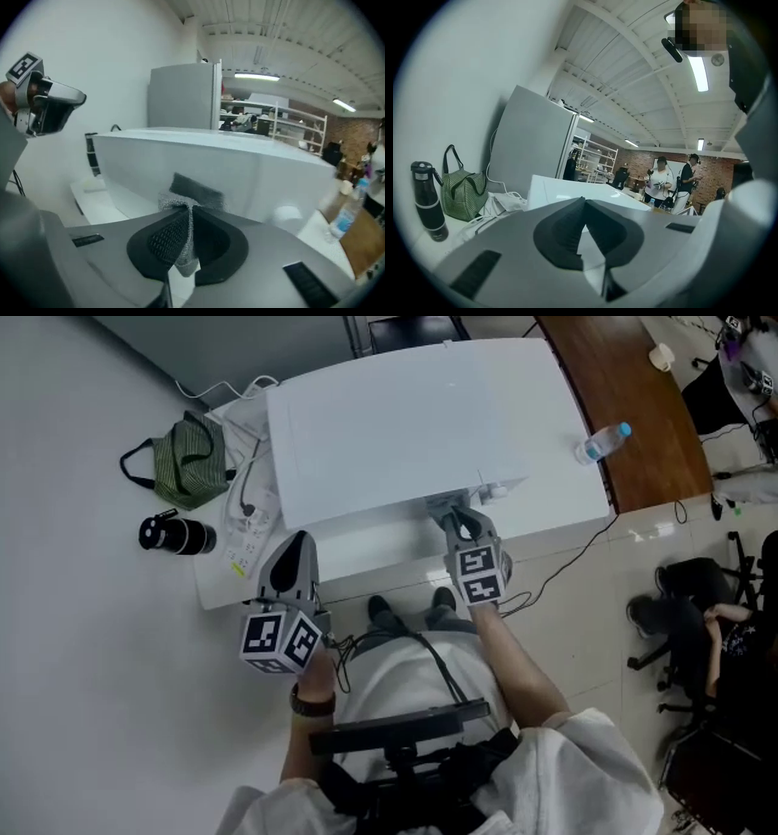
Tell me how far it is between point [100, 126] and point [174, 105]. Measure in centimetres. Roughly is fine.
Roughly 59 cm.
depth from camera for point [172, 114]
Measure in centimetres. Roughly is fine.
Roughly 81 cm.
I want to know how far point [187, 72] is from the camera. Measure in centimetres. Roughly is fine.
Roughly 68 cm.
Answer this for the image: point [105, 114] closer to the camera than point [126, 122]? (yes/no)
Yes.
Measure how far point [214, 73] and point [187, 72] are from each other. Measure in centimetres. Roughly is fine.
Roughly 22 cm.
